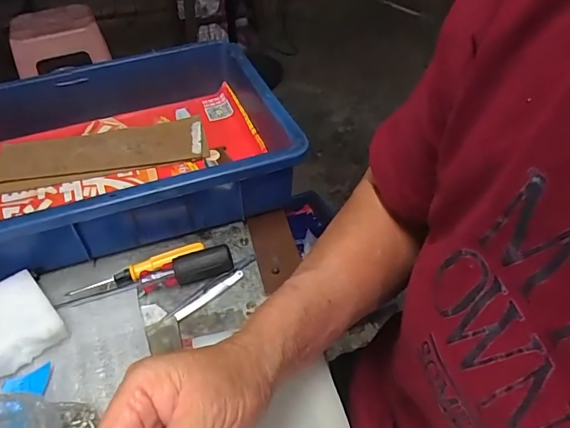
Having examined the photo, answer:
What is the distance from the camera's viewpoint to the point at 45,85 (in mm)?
528

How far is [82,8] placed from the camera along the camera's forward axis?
1507 millimetres

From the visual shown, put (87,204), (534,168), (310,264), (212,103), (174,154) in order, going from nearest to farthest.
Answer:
(534,168) < (310,264) < (87,204) < (174,154) < (212,103)

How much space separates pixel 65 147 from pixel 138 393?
407 mm

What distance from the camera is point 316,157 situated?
1723mm

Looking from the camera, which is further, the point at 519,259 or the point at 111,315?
the point at 111,315

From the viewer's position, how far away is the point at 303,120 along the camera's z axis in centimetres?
189.7

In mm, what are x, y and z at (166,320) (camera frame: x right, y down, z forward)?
(-95, 85, 348)

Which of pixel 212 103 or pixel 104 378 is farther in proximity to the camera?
pixel 212 103

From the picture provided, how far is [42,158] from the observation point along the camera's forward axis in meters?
0.50

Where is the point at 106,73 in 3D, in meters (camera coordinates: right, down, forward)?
(-0.233, -0.182, 0.553)

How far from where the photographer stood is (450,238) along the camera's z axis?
22.5 centimetres

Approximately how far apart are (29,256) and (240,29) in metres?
2.49

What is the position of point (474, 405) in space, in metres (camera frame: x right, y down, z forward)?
(0.082, 0.083, 0.206)

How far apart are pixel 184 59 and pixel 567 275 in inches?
20.83

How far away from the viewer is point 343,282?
296 millimetres

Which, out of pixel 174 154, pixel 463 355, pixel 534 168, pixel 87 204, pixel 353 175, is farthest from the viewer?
pixel 353 175

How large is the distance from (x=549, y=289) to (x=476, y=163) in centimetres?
5.9

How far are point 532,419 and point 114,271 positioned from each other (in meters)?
0.33

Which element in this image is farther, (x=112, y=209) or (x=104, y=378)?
(x=112, y=209)

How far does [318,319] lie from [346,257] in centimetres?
4.8

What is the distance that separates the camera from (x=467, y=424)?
8.46 inches

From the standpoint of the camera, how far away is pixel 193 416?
0.20m
